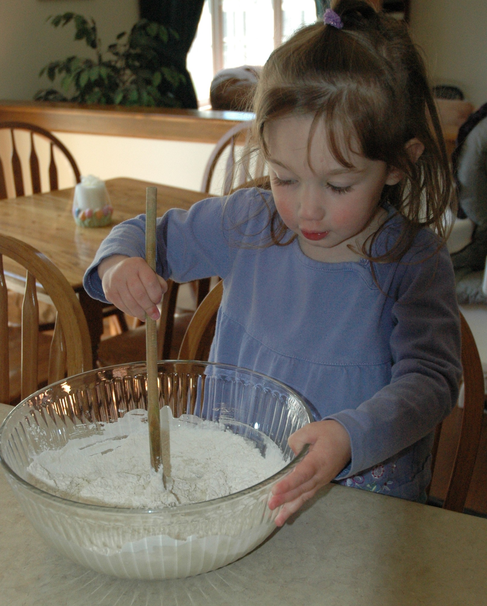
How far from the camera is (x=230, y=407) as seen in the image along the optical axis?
0.74 metres

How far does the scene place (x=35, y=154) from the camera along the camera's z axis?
2.42 meters

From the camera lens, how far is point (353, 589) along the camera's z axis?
511mm

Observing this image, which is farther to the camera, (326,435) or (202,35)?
(202,35)

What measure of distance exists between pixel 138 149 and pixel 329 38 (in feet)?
8.90

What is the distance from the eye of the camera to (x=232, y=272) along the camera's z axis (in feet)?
3.22

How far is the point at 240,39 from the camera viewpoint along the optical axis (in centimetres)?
641

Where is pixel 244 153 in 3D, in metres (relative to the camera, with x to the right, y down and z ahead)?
(0.00, -0.22, 0.91)

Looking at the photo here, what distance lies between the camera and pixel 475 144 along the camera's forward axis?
2.20 metres

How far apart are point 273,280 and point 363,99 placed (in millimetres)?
315

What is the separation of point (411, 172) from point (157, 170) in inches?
104

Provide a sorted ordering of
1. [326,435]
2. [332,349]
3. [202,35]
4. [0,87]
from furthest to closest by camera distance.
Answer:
[202,35] → [0,87] → [332,349] → [326,435]

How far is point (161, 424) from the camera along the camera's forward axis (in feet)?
2.36

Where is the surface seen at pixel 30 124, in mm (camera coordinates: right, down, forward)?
(-919, -771, 2623)

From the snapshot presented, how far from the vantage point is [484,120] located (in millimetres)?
2234

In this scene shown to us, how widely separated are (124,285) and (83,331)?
26cm

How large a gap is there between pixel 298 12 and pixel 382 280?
6115mm

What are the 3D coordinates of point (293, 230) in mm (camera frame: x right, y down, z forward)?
(67, -97, 814)

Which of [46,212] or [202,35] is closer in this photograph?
[46,212]

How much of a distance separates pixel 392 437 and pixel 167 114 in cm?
263

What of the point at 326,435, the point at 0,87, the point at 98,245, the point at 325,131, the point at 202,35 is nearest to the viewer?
the point at 326,435

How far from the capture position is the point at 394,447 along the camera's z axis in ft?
2.15

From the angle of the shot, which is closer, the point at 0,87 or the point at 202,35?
the point at 0,87
